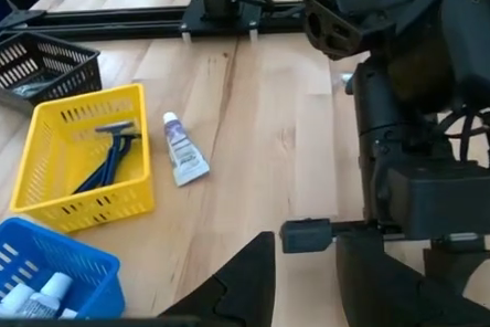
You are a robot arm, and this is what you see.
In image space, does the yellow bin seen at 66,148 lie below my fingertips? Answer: No.
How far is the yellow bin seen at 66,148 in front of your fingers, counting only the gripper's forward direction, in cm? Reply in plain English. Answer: The forward offset of the yellow bin seen at 66,148 from the gripper's fingertips along the approach axis is 29.1 cm.
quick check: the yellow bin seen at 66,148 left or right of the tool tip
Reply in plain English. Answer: To bring the tool in line with the yellow bin seen at 66,148, nudge it left.
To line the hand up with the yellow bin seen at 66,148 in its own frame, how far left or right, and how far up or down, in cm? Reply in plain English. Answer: To center the yellow bin seen at 66,148 on the tool axis, the gripper moves 24.3 cm left and 3.8 cm down.
